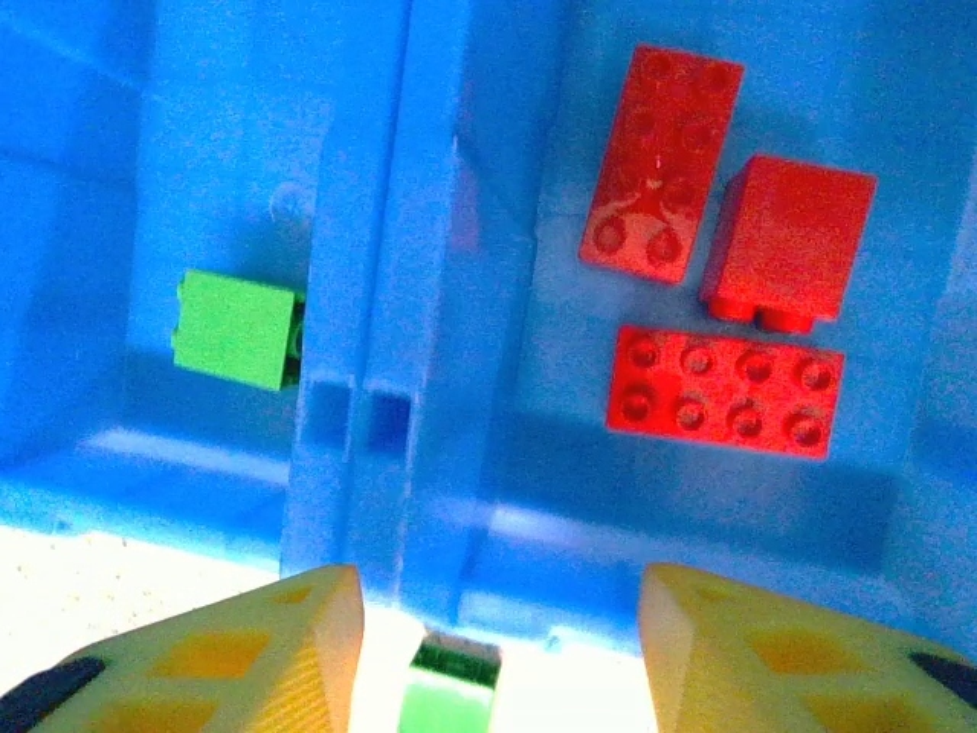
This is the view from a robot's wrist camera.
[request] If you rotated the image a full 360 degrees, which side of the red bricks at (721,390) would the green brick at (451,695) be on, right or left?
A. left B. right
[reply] A
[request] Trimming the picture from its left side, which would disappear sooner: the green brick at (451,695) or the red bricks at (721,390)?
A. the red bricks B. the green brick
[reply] B
